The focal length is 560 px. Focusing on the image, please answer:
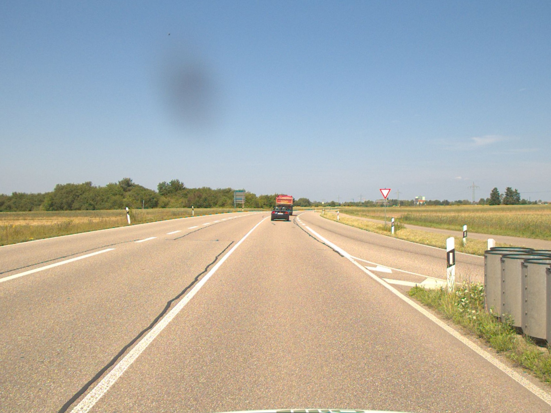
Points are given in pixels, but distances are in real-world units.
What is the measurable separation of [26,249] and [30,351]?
13493 mm

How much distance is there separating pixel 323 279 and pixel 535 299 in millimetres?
5790

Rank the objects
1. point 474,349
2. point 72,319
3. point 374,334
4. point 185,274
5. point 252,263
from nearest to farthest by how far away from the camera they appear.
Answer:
point 474,349 < point 374,334 < point 72,319 < point 185,274 < point 252,263

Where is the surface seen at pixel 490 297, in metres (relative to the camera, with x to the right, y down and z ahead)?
(2.89, 1.17, 7.39)

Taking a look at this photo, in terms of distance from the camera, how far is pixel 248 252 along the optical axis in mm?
17215

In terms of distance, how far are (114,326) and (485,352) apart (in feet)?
14.3

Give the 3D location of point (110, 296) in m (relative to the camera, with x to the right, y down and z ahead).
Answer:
(-2.69, 1.39, 9.16)

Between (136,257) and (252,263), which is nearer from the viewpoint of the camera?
(252,263)

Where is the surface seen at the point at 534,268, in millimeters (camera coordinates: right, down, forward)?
(2915, 665, 6179)

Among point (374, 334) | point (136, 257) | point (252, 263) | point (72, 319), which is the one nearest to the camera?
point (374, 334)

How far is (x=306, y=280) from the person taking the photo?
37.2 feet

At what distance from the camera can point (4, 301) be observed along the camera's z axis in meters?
8.71

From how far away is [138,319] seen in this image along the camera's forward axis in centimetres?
729

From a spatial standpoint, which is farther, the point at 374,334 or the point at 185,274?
the point at 185,274

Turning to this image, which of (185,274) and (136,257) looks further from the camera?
(136,257)

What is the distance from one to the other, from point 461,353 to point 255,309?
3224 mm

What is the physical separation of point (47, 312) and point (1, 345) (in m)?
1.77

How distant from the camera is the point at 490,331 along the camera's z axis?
630cm

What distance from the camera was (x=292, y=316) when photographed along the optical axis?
7.68 metres

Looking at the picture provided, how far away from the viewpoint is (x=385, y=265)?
14.6 meters

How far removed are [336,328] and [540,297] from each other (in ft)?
7.86

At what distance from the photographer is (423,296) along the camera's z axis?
30.4 ft

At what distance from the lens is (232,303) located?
866 centimetres
